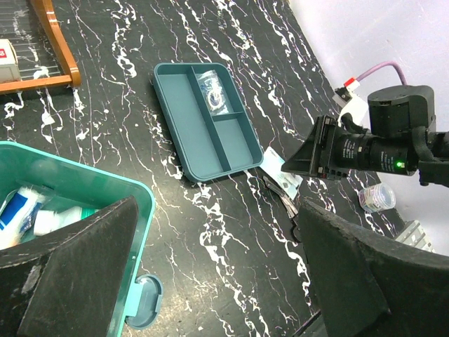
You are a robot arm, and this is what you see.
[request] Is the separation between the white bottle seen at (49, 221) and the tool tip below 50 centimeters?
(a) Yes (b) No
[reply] (a) Yes
